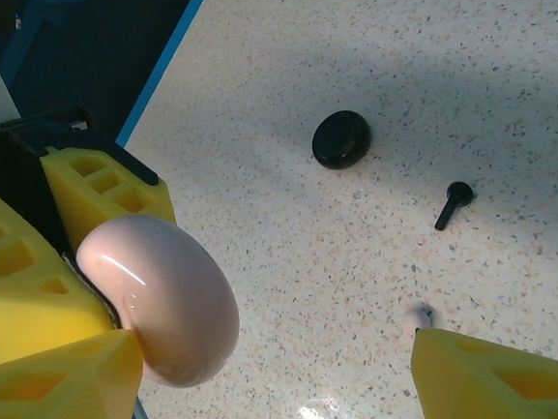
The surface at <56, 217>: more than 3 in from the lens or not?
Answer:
yes
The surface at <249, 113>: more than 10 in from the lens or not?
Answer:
yes
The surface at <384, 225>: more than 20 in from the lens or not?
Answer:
no
